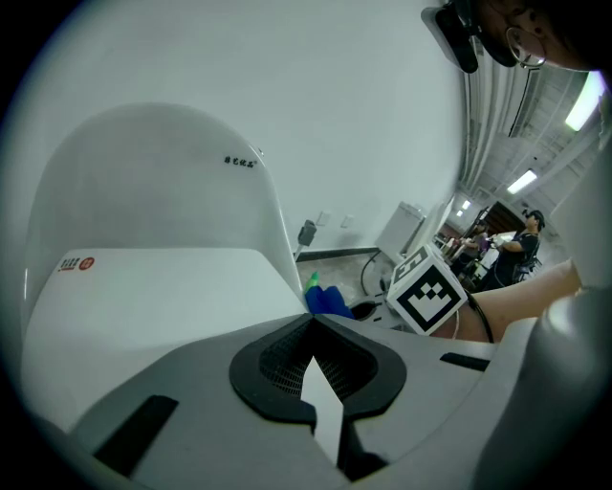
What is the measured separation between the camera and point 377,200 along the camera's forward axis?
3.485ft

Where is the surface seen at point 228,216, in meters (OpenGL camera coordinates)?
(-0.135, 0.045, -0.219)

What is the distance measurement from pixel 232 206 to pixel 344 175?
0.710 meters

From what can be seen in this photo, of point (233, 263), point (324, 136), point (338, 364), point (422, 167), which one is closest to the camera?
point (338, 364)

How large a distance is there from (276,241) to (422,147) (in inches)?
60.26

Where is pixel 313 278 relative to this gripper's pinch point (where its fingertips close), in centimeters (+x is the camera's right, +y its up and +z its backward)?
(0.8, -9.3, -49.4)

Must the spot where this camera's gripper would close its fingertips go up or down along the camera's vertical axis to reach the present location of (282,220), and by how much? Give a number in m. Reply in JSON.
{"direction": "up", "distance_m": 0.094}

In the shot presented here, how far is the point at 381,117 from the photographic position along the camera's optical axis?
1.990 feet

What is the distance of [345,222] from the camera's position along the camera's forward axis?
103.2 cm

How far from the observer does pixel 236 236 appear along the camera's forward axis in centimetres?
23.5

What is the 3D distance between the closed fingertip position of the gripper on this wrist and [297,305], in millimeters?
97

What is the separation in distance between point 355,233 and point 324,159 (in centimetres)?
71.0

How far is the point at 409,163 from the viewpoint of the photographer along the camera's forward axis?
988 mm

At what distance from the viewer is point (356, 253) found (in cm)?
143.9

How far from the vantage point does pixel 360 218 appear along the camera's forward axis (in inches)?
43.06

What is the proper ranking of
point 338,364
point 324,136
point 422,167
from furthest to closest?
point 422,167 > point 324,136 > point 338,364

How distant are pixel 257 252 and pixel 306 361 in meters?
0.171

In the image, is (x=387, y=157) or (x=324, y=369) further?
(x=387, y=157)

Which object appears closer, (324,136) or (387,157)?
(324,136)

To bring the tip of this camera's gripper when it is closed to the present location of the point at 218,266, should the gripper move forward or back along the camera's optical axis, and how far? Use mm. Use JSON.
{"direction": "forward", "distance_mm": 57}

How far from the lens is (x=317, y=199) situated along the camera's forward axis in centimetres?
77.7

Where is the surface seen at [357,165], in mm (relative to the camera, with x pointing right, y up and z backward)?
(275, 455, -752)

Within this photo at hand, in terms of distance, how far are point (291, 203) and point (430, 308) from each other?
2.245 ft

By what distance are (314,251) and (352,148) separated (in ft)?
2.300

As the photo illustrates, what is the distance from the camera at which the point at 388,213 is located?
1293 mm

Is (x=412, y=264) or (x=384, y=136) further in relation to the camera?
(x=384, y=136)

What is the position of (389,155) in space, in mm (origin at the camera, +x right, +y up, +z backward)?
(550, 607, -827)
